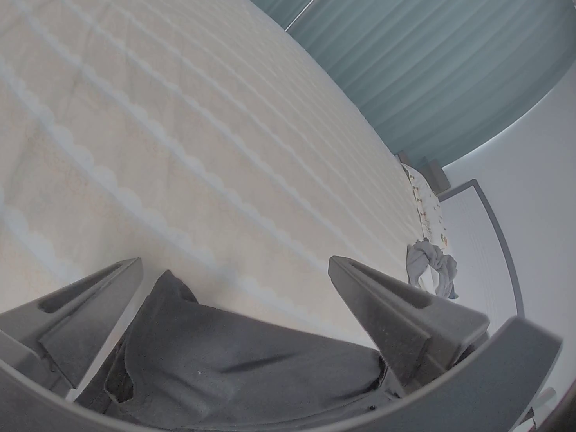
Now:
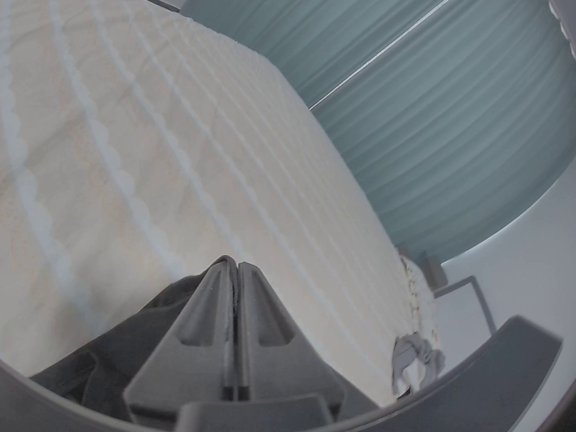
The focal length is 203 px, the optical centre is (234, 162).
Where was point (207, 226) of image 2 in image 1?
[200, 190]
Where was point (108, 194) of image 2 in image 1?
[92, 195]
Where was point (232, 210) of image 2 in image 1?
[222, 165]
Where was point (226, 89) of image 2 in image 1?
[187, 33]
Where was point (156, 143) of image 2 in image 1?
[124, 123]
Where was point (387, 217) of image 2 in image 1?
[384, 128]
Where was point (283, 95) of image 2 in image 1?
[254, 22]
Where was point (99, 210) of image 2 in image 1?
[89, 214]
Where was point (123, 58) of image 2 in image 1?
[64, 42]
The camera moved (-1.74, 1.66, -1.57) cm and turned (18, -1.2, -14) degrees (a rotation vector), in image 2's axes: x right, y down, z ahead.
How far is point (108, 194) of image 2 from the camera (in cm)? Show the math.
In image 1: (92, 195)
Lens distortion: too large to triangulate
Depth by eye ~ 15.7 cm
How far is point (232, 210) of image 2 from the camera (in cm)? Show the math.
In image 1: (222, 165)
Lens distortion: small
Without the rotation = (222, 165) rotated by (-18, 1.2, 14) degrees = (217, 228)
Shift in y = 228 - 210 = 18 px
Pixels from centre = 228 - 162 = 66 px
Depth = (focal length * move down - pixels from centre * move ahead) / shift = (203 * 1.66 - 66 * (-1.57)) / 18 = (336.98 - (-103.62)) / 18 = 440.6 / 18 = 24.5 cm
